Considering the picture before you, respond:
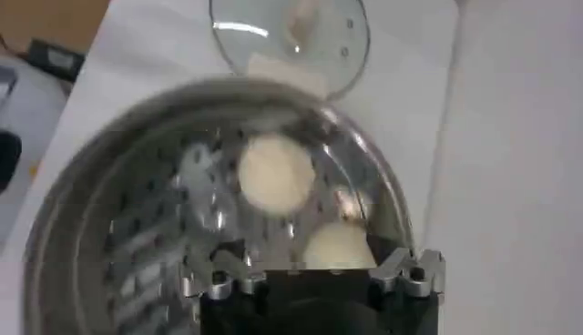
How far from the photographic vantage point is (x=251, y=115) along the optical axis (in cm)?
31.0

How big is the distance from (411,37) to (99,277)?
2.004 feet

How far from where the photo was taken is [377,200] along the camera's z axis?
283 mm

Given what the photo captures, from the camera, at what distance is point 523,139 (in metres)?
0.430

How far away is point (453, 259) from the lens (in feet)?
1.523

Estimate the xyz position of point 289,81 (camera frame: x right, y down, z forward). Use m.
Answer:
(-0.005, -0.081, 0.267)

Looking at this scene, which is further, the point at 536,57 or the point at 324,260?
the point at 536,57

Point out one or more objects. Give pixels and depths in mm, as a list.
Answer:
- steamer (101, 237): 257 mm

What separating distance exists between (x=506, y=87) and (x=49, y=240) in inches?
24.09

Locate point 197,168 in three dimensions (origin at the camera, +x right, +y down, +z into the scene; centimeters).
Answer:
(-9.5, -0.4, 29.1)

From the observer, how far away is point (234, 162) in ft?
0.994

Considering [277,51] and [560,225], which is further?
[277,51]

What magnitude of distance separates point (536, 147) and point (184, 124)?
454 mm

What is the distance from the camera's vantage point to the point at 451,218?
0.491 m

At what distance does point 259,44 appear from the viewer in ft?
1.542

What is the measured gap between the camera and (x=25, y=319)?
18.0 cm

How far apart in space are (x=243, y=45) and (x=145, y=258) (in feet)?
1.111

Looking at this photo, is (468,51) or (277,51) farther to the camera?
(468,51)
